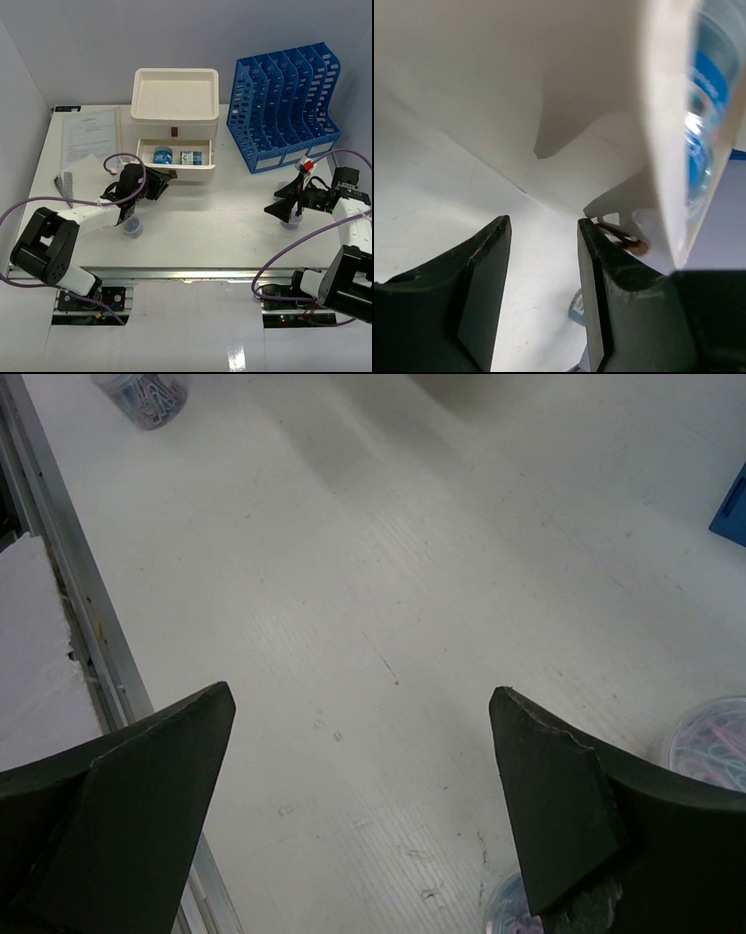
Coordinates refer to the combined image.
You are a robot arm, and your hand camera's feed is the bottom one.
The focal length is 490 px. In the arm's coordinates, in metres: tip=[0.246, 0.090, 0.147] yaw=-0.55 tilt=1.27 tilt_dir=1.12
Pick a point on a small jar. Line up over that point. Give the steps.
Small jar: pixel (138, 385)
Spot straight below the gripper: (441, 756)
Gap right in the image: about -0.245 m
Gap up in the image: about 0.319 m
Image right, in the arm's axes = (cos(yaw), sin(yaw)) = (cos(-0.55), sin(-0.55)) = (0.853, -0.523)
Image up, in the arm's axes = (-sin(yaw), cos(yaw)) = (0.523, 0.853)
Move = gap right * image right + gap up * image up = -0.245 * (0.853, -0.523) + 0.319 * (0.523, 0.853) = (-0.042, 0.400) m
New position = tip + move = (0.246, 0.090) + (-0.042, 0.400) = (0.204, 0.490) m
Distance to move = sqrt((-0.042)^2 + 0.400^2) = 0.402 m
Lined up before the move (within 0.02 m)? 0.402 >= 0.02, so no
